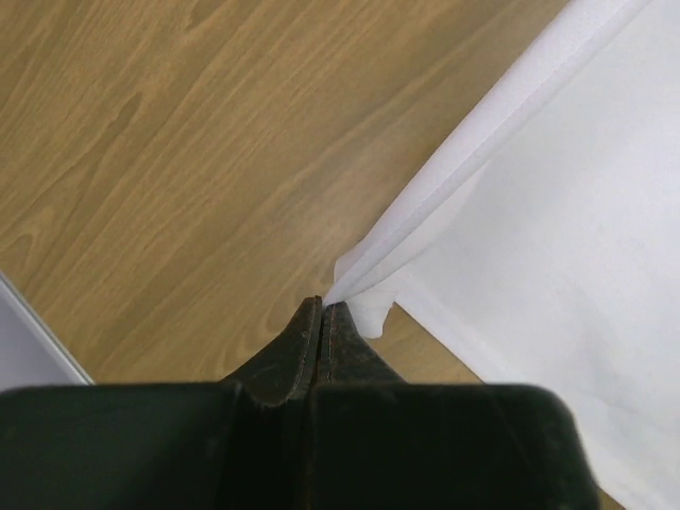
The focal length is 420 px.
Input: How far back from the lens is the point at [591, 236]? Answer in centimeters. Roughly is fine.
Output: 22 centimeters
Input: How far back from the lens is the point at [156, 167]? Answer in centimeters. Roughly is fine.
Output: 26 centimeters
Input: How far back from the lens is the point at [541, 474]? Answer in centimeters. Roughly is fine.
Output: 3 centimeters
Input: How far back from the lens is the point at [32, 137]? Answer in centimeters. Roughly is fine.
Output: 28 centimeters
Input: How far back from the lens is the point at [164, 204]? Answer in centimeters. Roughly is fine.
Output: 27 centimeters
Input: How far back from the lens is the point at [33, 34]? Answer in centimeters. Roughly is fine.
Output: 26 centimeters
